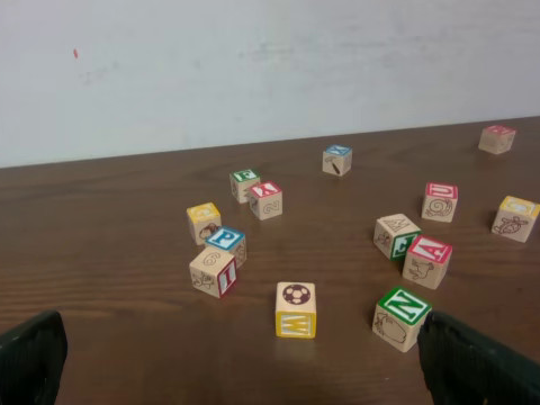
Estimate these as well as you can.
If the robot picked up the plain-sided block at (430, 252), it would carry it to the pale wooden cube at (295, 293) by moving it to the left in the frame.
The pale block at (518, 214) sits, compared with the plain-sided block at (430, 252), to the right in the photo.
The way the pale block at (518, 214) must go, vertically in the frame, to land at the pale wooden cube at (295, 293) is down.
